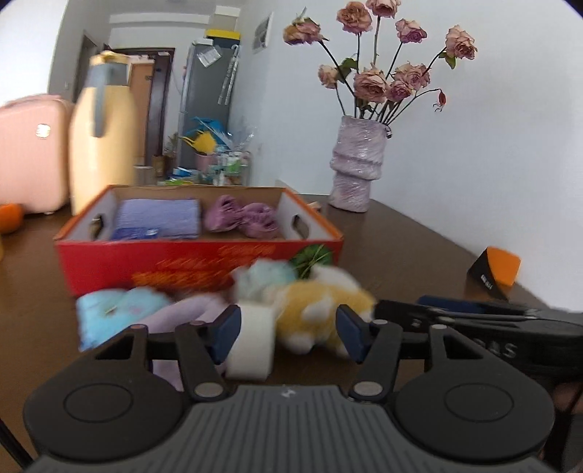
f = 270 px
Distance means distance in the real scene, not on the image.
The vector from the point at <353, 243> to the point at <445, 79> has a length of 55cm.
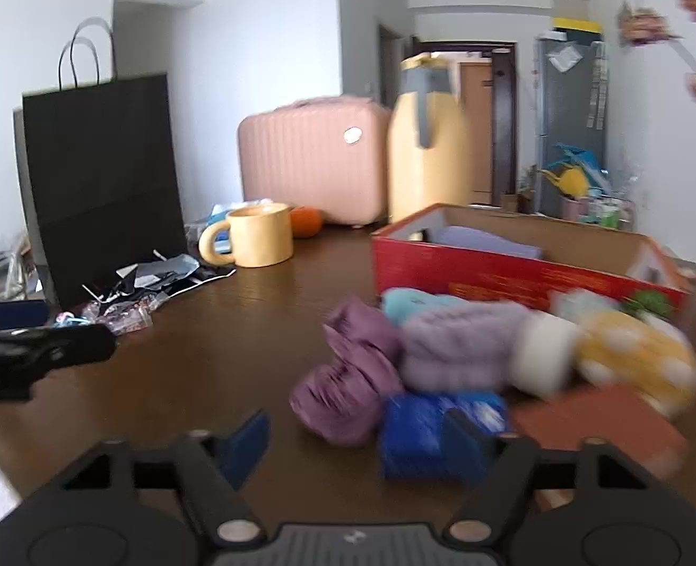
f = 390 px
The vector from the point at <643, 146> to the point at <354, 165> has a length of 179cm.
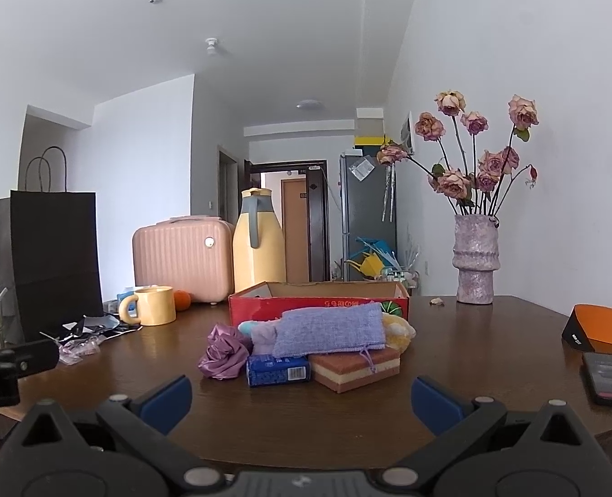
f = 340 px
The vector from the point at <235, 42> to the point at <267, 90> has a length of 109cm.
